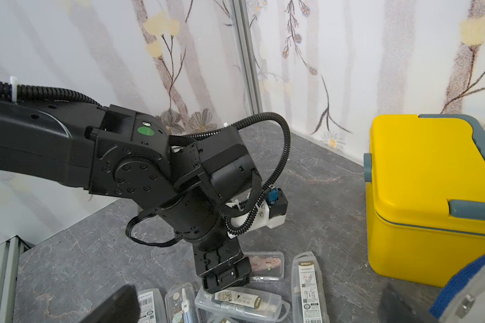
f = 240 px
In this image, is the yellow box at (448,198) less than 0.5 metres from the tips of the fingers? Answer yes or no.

yes

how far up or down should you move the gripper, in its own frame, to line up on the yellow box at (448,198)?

down 0.076 metres

